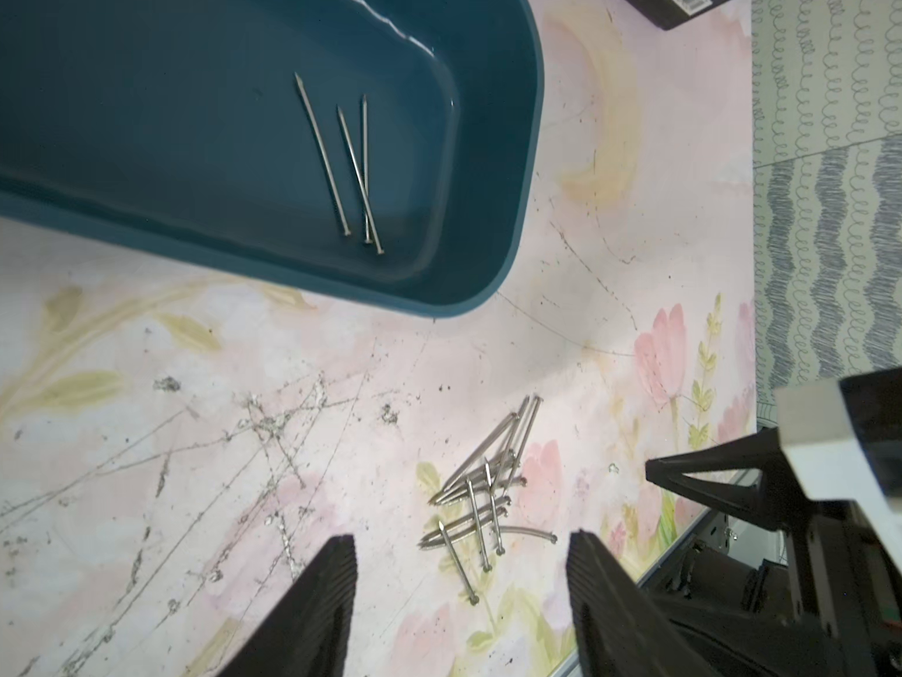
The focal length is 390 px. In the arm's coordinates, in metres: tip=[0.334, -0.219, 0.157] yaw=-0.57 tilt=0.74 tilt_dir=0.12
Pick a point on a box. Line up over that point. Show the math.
Box: pixel (497, 175)
Spot straight below the gripper: (308, 430)
Error right in the picture ≈ 0.087 m
Error up in the picture ≈ 0.129 m
Picture right, in the arm's axes = (cos(yaw), sin(yaw)) = (cos(-0.57), sin(-0.57)) = (0.842, -0.540)
Picture up, in the arm's axes = (-sin(yaw), cos(yaw)) = (0.540, 0.842)
Move = error right × picture right + error up × picture up = 0.087 × (0.842, -0.540) + 0.129 × (0.540, 0.842) = (0.143, 0.062) m
New position = tip + move = (0.334, -0.219) + (0.143, 0.062) = (0.477, -0.157) m
Length of the move = √(0.143² + 0.062²) = 0.156 m
Already lined up (within 0.02 m)? 0.156 ≥ 0.02, so no
